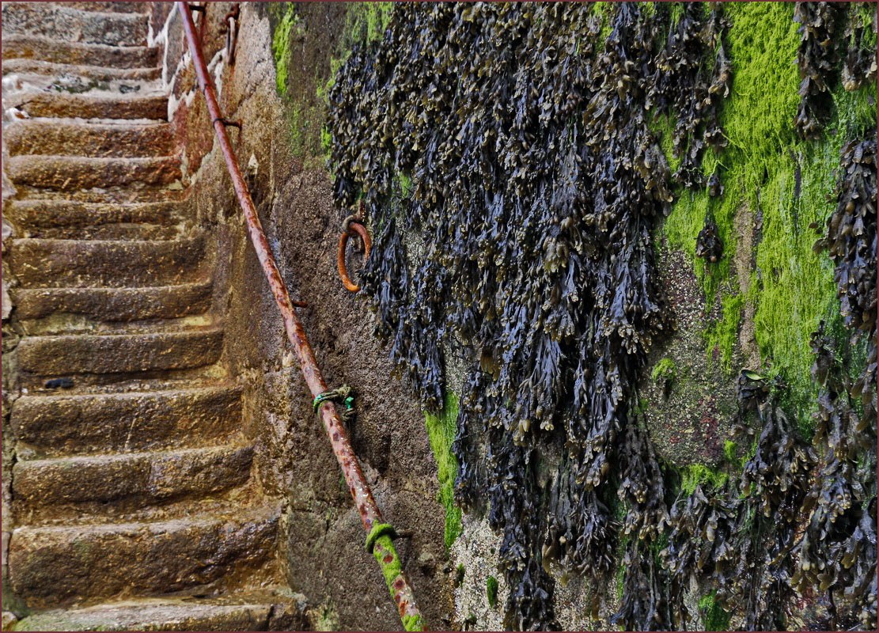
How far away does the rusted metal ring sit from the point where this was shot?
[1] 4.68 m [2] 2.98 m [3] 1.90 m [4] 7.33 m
2
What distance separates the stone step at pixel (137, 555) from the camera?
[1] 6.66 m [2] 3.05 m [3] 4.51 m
2
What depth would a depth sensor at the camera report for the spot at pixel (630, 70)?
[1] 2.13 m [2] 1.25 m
1
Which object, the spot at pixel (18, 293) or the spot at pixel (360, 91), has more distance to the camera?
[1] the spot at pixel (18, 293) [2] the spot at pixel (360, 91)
1
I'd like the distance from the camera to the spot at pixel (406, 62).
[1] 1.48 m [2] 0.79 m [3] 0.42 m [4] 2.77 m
4
